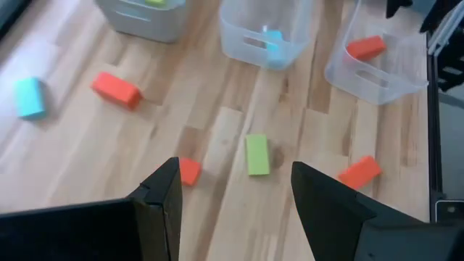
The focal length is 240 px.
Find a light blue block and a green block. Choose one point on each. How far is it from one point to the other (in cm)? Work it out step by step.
Light blue block: pixel (27, 90), depth ≈ 33.7 cm
Green block: pixel (257, 140), depth ≈ 35.4 cm
Offset in the image plane ≈ 34.2 cm
Depth offset = 35.4 - 33.7 = 1.7 cm
Distance = √(offset in the image plane² + depth offset²) = √(34.2² + 1.7²) = 34.2 cm
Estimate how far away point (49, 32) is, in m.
0.389
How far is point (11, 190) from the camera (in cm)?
30.7
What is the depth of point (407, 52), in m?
0.463
